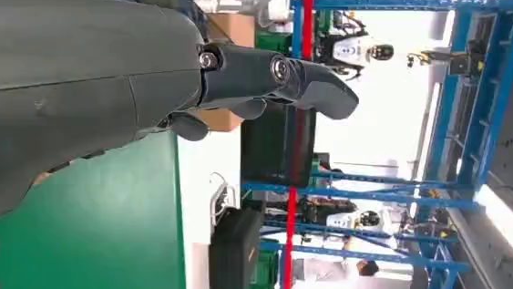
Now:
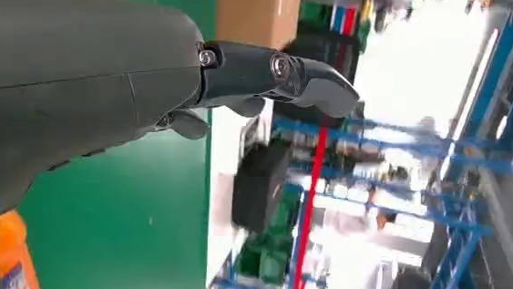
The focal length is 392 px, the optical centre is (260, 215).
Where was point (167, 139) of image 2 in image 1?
[138, 216]
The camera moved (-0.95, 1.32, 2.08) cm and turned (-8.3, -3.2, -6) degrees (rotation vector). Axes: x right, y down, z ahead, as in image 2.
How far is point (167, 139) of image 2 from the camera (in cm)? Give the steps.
In image 1: (138, 216)
Lens distortion: small
Corrected for the turn = (138, 216) rotated by (8.3, 3.2, 6) degrees = (164, 148)
Parallax in y = 148 - 139 = 9 px, too small to triangulate
Estimated depth: about 69.1 cm
